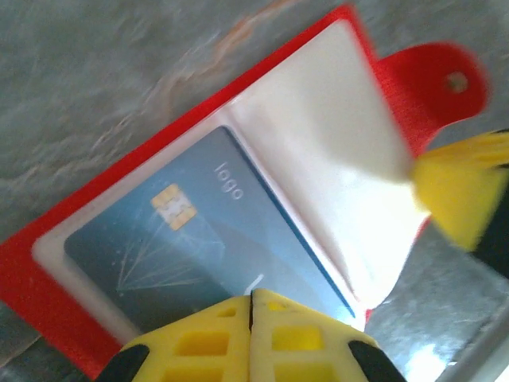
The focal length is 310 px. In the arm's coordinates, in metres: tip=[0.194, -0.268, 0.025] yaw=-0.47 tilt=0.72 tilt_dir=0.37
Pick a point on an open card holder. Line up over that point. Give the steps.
Open card holder: at (40, 294)
Going straight down, the gripper lands at: (233, 296)
Error right in the picture ≈ -0.055 m
Error up in the picture ≈ 0.009 m
Picture right, in the arm's axes = (cos(yaw), sin(yaw)) = (cos(-0.47), sin(-0.47)) = (0.892, -0.453)
Picture up, in the arm's axes = (-sin(yaw), cos(yaw)) = (0.453, 0.892)
Move = error right * picture right + error up * picture up = -0.055 * (0.892, -0.453) + 0.009 * (0.453, 0.892) = (-0.045, 0.033) m
New position = tip + move = (0.194, -0.268) + (-0.045, 0.033) = (0.149, -0.235) m
Distance to move = sqrt((-0.045)^2 + 0.033^2) = 0.056 m
Lined up before the move (within 0.02 m)? 0.056 >= 0.02, so no
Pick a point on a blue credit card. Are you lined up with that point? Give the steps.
Blue credit card: at (191, 247)
Going straight down, the gripper lands at: (233, 296)
Error right in the picture ≈ -0.020 m
Error up in the picture ≈ 0.019 m
Picture right, in the arm's axes = (cos(yaw), sin(yaw)) = (cos(-0.47), sin(-0.47)) = (0.892, -0.453)
Picture up, in the arm's axes = (-sin(yaw), cos(yaw)) = (0.453, 0.892)
Move = error right * picture right + error up * picture up = -0.020 * (0.892, -0.453) + 0.019 * (0.453, 0.892) = (-0.009, 0.026) m
New position = tip + move = (0.194, -0.268) + (-0.009, 0.026) = (0.185, -0.242) m
Distance to move = sqrt((-0.009)^2 + 0.026^2) = 0.028 m
Lined up (within 0.02 m)? 0.028 >= 0.02, so no
